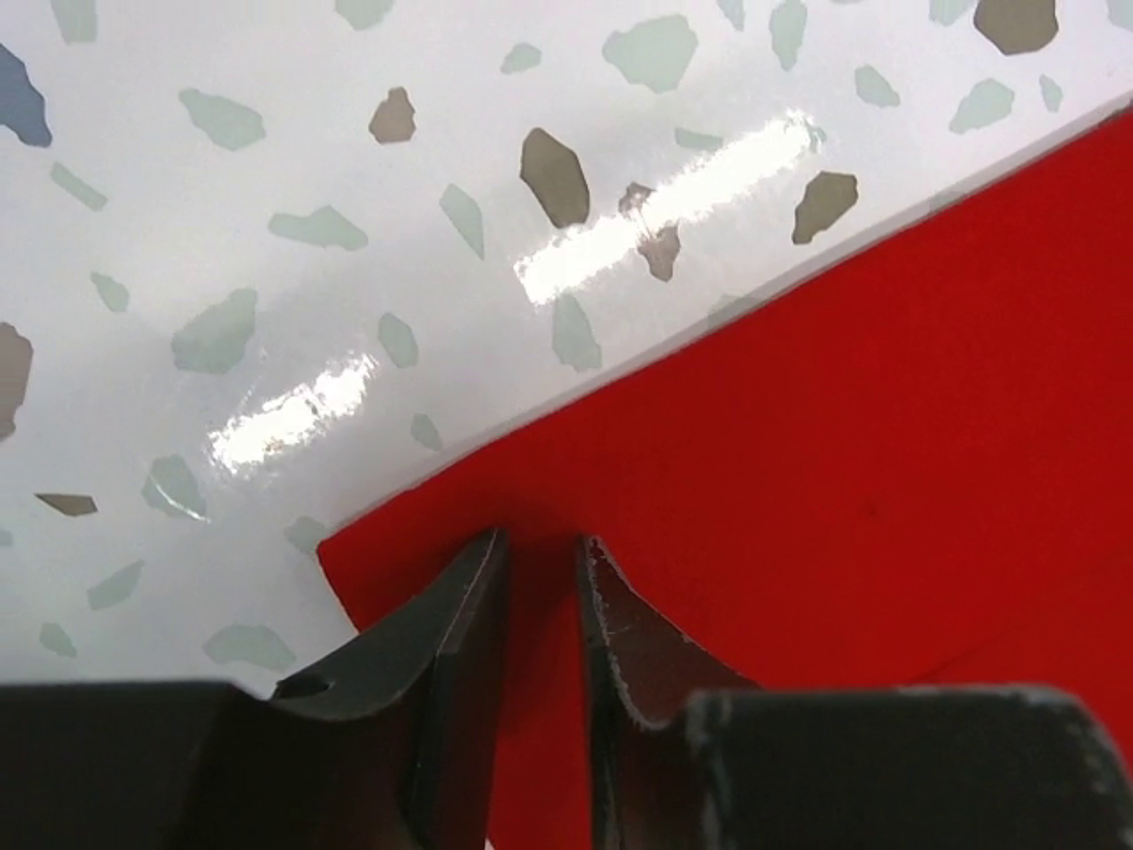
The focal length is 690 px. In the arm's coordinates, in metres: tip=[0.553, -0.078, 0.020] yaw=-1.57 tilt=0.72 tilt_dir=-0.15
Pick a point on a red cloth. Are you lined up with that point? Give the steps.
Red cloth: pixel (868, 487)
Where the gripper would land if it went straight down: (538, 539)
Error right in the image ≈ 0.077 m
Error up in the image ≈ 0.010 m
Image right, in the arm's axes = (cos(yaw), sin(yaw)) = (cos(-1.57), sin(-1.57)) = (0.001, -1.000)
Image up, in the arm's axes = (-sin(yaw), cos(yaw)) = (1.000, 0.001)
Move = error right · image right + error up · image up = 0.077 · (0.001, -1.000) + 0.010 · (1.000, 0.001) = (0.010, -0.077) m
Target = tip + move = (0.553, -0.078) + (0.010, -0.077) = (0.563, -0.155) m
Length of the move = √(0.010² + (-0.077)²) = 0.078 m
Lined up (within 0.02 m)? 0.078 ≥ 0.02, so no
